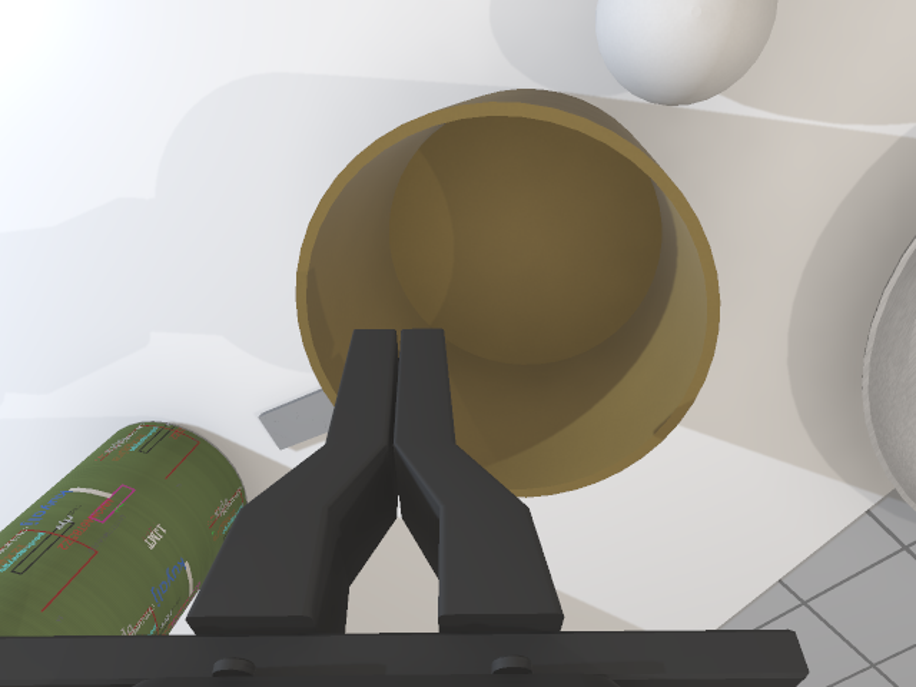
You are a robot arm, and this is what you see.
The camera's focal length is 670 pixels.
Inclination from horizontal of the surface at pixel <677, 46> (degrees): 23
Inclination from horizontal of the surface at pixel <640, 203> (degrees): 0
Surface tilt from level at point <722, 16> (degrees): 16
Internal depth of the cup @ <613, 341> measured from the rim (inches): 2.7
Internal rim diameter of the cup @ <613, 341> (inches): 3.6
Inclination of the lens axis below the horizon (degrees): 64
